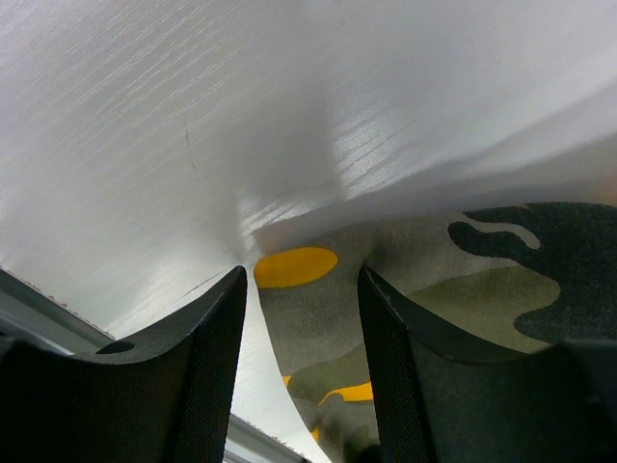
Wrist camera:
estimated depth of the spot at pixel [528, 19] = 11.5cm
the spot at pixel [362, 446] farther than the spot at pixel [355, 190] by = 7.5cm
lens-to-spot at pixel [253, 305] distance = 16.9cm
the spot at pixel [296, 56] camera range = 11.2cm
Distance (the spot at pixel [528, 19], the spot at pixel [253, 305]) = 14.5cm
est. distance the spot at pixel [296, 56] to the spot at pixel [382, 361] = 9.4cm
